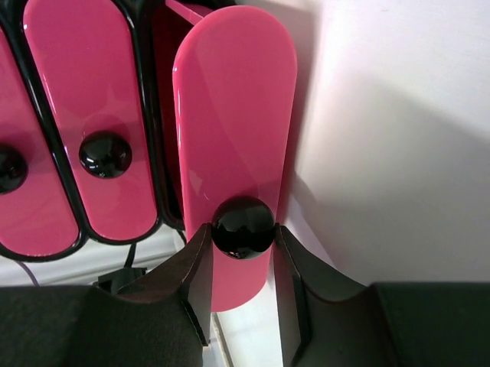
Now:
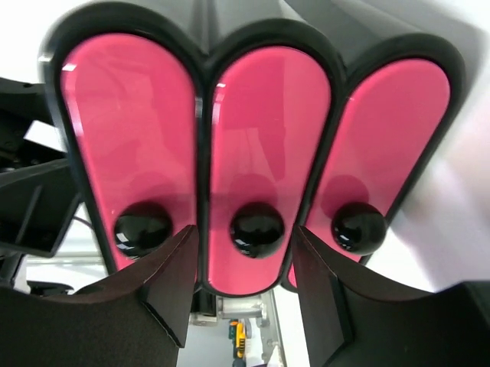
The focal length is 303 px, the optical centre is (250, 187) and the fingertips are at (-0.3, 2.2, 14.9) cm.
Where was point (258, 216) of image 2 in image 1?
[101, 140]
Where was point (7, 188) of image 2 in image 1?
out of view
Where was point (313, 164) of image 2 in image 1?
[138, 85]
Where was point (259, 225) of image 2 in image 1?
[104, 148]
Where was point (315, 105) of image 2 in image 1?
[111, 25]
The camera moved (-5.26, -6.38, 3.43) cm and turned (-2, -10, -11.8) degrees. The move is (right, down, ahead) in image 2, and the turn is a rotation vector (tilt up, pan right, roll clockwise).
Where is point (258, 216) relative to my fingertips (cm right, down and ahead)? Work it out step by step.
In image 1: (101, 140)
Lens distortion: small
With the camera's turn undone = (101, 140) rotated by (2, 10, 11.8) degrees = (174, 110)
Shift in y = 110 − 216 = -106 px
Pixels from centre = 110 − 187 = -77 px
Depth = (focal length × move down − pixels from centre × move ahead) ÷ shift = (303 × (-6.38) − (-77) × 3.43) ÷ (-106) = (-1933.14 − (-264.11)) ÷ (-106) = -1669.03 ÷ (-106) = 15.7 cm
Right of the camera = (x − centre x) × depth ÷ focal length = (258 − 250) × 15.7 ÷ 303 = 0.4 cm
Down from the camera = (y − centre y) × depth ÷ focal length = (216 − 187) × 15.7 ÷ 303 = 1.5 cm
From the fingertips = (right, down, depth) − fingertips = (0.4, 1.5, 15.7) − (-0.3, 2.2, 14.9) = (0.7, -0.7, 0.8) cm
If I closed now, would that point be between the fingertips? maybe
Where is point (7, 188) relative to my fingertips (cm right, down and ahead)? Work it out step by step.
In image 1: out of view, so can't triangulate
Depth by eye ≈ 18.3 cm
Right of the camera ≈ -15.0 cm
Down from the camera ≈ 0.1 cm
From the fingertips = (right, down, depth) − fingertips = (-15.0, 0.1, 18.3) − (-0.3, 2.2, 14.9) = (-14.7, -2.1, 3.4) cm
If I closed now, would that point be between the fingertips? no
